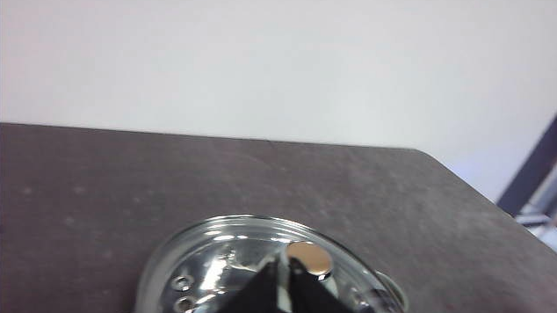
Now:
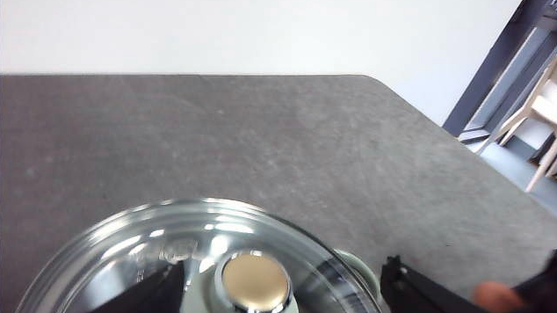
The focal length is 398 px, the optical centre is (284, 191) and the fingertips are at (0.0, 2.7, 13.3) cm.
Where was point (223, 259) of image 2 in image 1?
[286, 244]
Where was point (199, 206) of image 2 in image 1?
[269, 223]
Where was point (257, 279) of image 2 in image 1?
[309, 257]
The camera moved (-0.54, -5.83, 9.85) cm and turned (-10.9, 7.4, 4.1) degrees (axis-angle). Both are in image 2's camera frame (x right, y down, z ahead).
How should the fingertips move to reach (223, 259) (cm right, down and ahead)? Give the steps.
In image 1: (286, 244)
Lens distortion: small
Corrected for the turn = (286, 244) rotated by (10.9, -7.4, -4.1) degrees = (235, 170)
Parallax in y = 170 - 259 = -89 px
Pixels from centre = 170 - 191 = -21 px
Depth = (focal length · move down - pixels from centre · move ahead) / parallax = (398 · (-5.83) - (-21) · 9.85) / (-89) = (-2320.34 - (-206.85)) / (-89) = -2113.49 / (-89) = 23.7 cm
Right of the camera = (x - centre x) · depth / focal length = (223 - 284) · 23.7 / 398 = -3.6 cm
Down from the camera = (y - centre y) · depth / focal length = (259 - 191) · 23.7 / 398 = 4.0 cm
From the fingertips = (right, down, depth) - fingertips = (-3.6, 4.0, 23.7) - (0.0, 2.7, 13.3) = (-3.6, 1.3, 10.4) cm
Between the fingers? no
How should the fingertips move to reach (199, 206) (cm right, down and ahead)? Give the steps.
In image 1: (269, 223)
Lens distortion: small
Corrected for the turn = (269, 223) rotated by (10.9, -7.4, -4.1) degrees = (216, 150)
Parallax in y = 150 - 206 = -56 px
Pixels from centre = 150 - 191 = -41 px
Depth = (focal length · move down - pixels from centre · move ahead) / parallax = (398 · (-5.83) - (-41) · 9.85) / (-56) = (-2320.34 - (-403.85)) / (-56) = -1916.49 / (-56) = 34.2 cm
Right of the camera = (x - centre x) · depth / focal length = (199 - 284) · 34.2 / 398 = -7.3 cm
Down from the camera = (y - centre y) · depth / focal length = (206 - 191) · 34.2 / 398 = 1.3 cm
From the fingertips = (right, down, depth) - fingertips = (-7.3, 1.3, 34.2) - (0.0, 2.7, 13.3) = (-7.3, -1.4, 20.9) cm
Between the fingers? no
